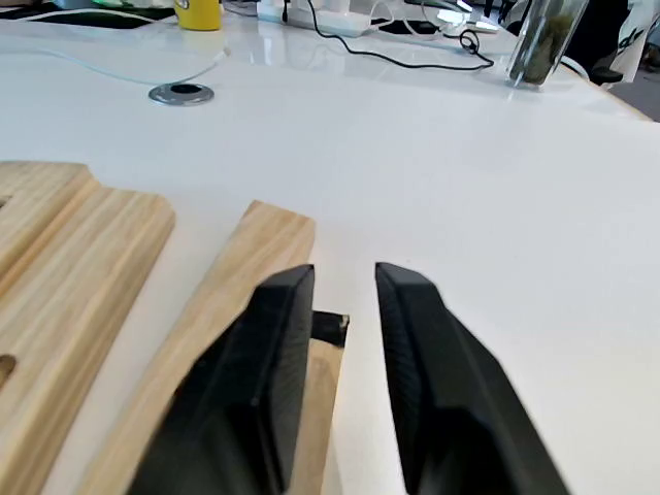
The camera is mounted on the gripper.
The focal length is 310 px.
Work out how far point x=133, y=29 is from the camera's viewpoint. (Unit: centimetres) About 48.4 cm.
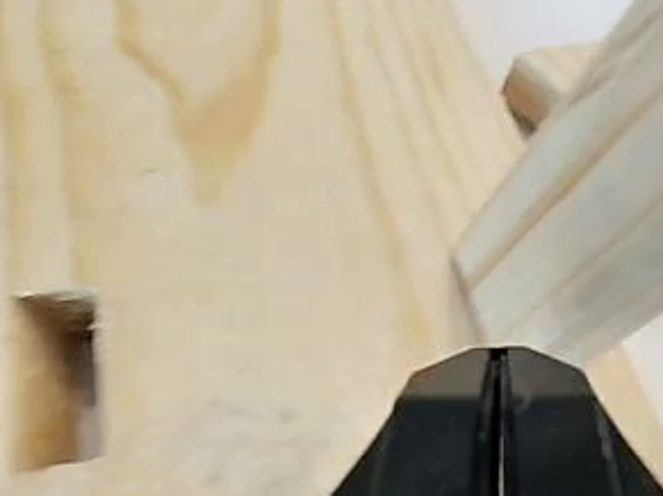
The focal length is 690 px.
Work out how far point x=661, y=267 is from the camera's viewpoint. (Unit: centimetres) About 10.2 cm.
